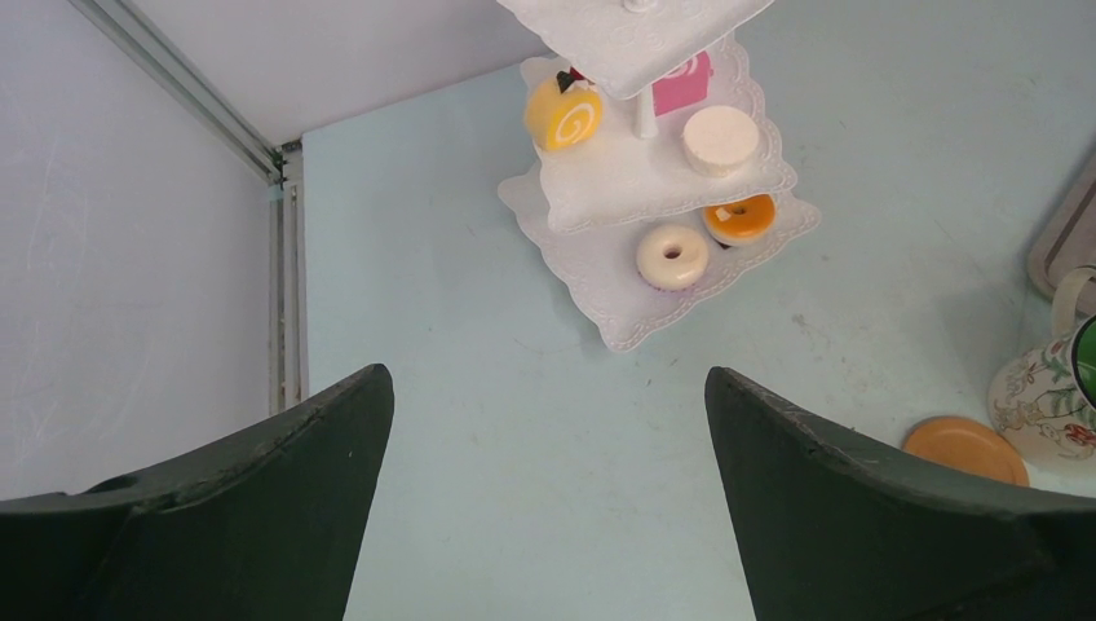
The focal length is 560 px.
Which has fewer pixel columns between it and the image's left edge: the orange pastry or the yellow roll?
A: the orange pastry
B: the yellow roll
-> B
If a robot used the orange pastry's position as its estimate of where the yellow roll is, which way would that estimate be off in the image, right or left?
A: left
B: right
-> B
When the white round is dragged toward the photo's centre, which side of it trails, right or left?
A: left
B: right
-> B
